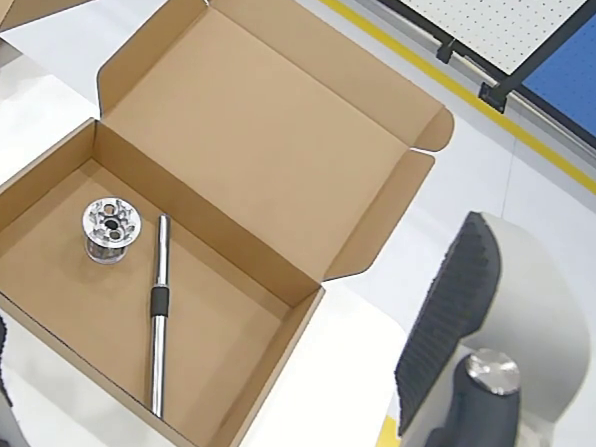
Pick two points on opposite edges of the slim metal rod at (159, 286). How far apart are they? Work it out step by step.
Actual size ≈ 20.2 cm
Edges: (156, 415), (161, 213)
Apparent size = √((161 - 156)² + (415 - 213)²) = 202 px
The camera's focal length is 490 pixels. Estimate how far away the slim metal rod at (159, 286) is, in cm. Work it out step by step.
Depth = focal length × actual size / apparent size = 490 × 20.2 / 202 = 49.0 cm
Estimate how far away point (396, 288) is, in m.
1.202
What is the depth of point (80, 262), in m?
0.501
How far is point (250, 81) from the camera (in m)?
0.548
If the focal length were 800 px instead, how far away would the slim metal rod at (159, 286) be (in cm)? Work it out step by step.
Depth = focal length × actual size / apparent size = 800 × 20.2 / 202 = 80.0 cm
